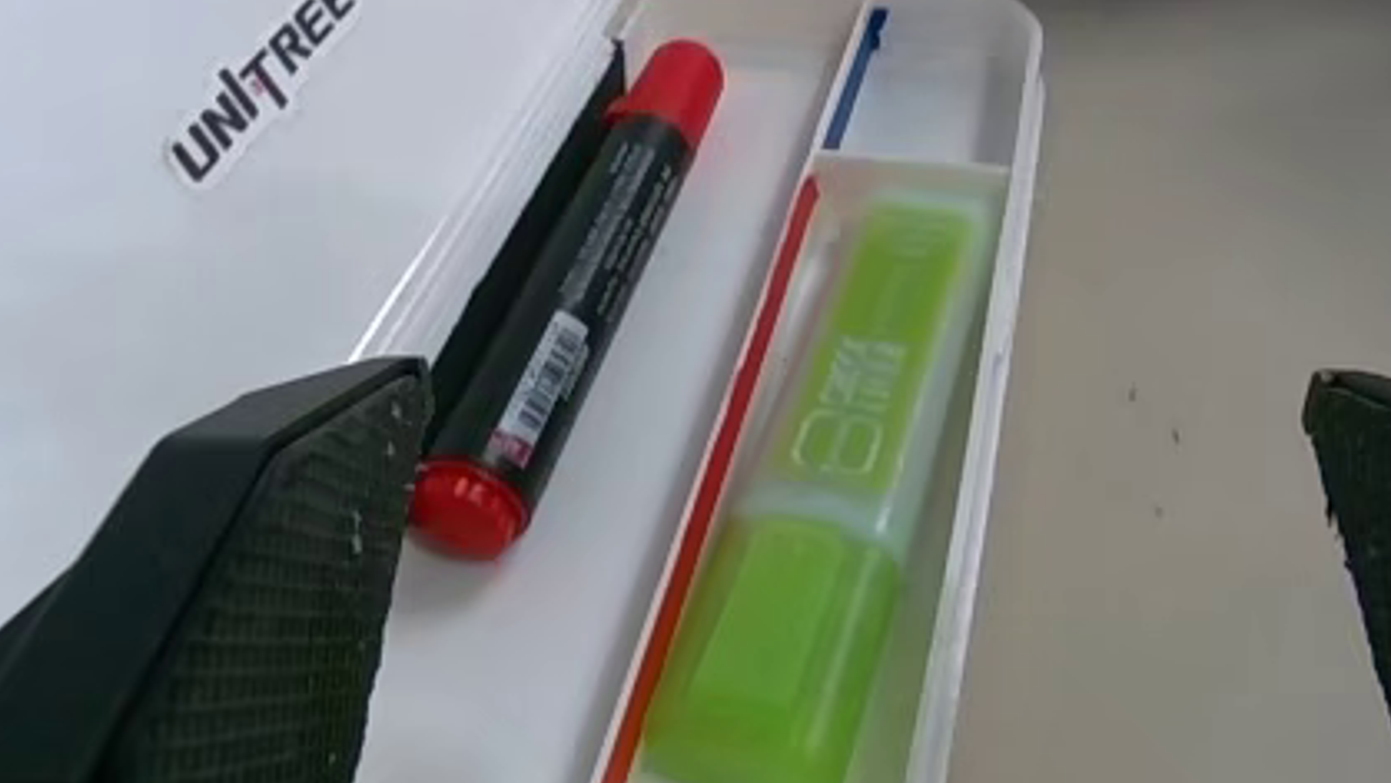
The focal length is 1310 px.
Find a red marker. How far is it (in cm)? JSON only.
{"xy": [496, 452], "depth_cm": 19.3}
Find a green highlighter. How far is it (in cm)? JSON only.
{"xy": [761, 701], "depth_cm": 16.8}
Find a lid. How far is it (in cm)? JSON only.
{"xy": [177, 121], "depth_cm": 19.2}
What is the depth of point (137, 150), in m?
0.186
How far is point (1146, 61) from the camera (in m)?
0.282
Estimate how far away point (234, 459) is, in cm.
7.5
